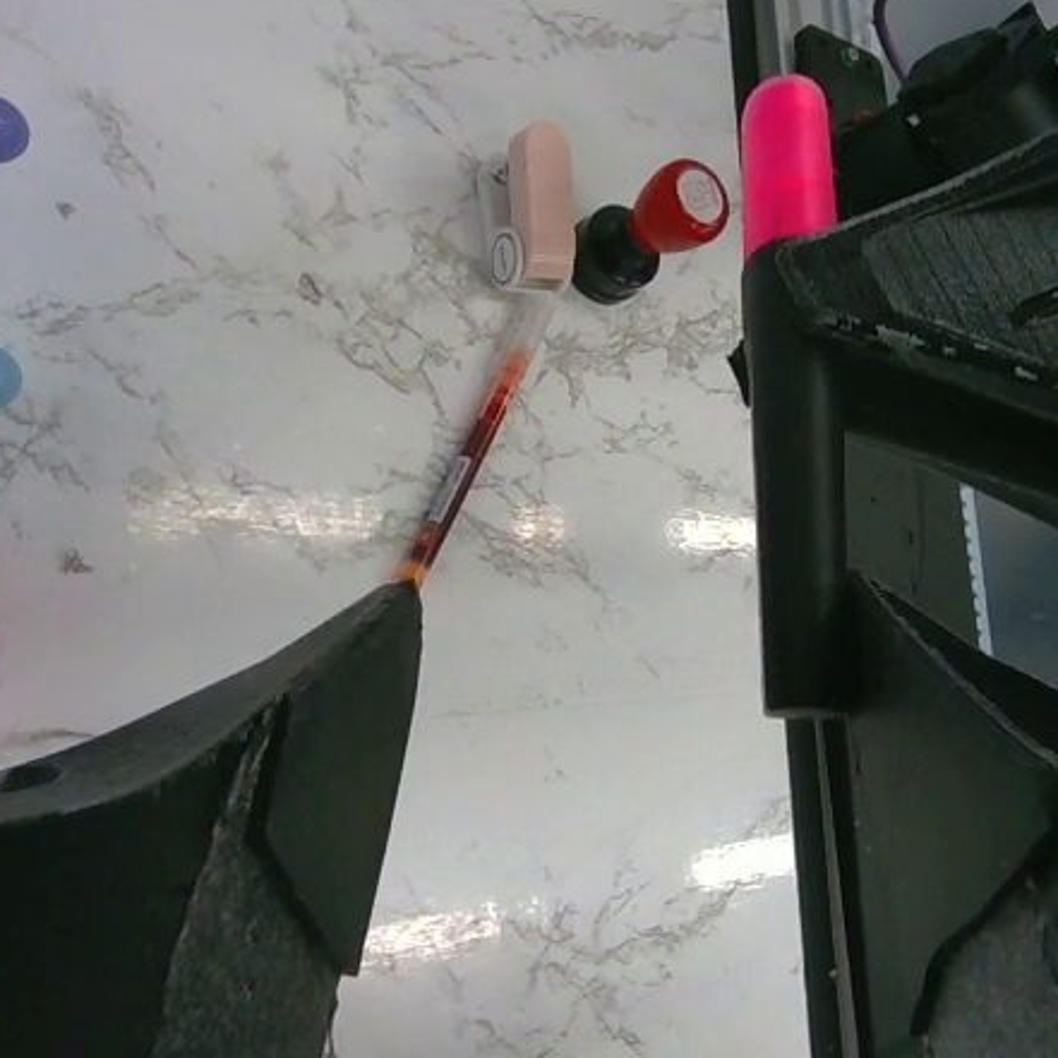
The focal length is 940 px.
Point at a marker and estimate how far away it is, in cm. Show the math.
Pixel: (790, 147)
Edges: (751, 398), (835, 395)
Apparent span = √((835 − 751)² + (398 − 395)²) = 84 px
Physical span ≈ 1.3 cm
Depth = focal length × physical span ÷ apparent span = 940 × 1.3 ÷ 84 = 14.5 cm
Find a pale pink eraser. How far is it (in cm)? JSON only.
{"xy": [543, 200], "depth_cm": 38.2}
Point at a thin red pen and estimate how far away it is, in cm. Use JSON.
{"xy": [471, 454], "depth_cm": 37.3}
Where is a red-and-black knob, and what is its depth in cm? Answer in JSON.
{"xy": [651, 226], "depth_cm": 39.0}
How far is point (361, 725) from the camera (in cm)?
11.6
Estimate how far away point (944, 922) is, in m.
0.097
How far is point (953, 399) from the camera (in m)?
0.162
